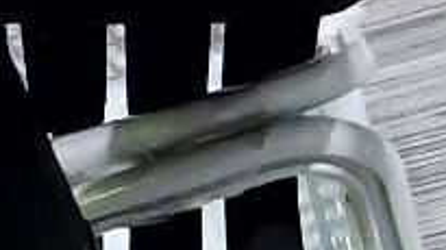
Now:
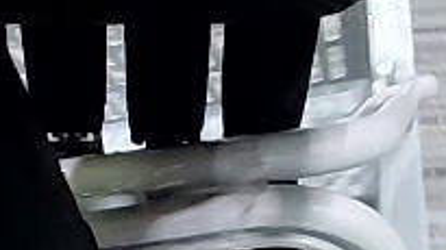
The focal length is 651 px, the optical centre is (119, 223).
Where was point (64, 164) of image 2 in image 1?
on the gripper
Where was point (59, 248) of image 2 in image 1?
on the gripper
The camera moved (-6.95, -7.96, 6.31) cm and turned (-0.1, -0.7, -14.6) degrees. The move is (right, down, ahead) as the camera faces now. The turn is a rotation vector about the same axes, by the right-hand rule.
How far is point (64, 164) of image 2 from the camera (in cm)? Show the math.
Match in image 1: it moves with the camera, so can't triangulate
Depth by eye ≈ 10.5 cm
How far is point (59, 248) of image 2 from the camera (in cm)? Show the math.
Match in image 1: it moves with the camera, so can't triangulate
Depth by eye ≈ 7.4 cm
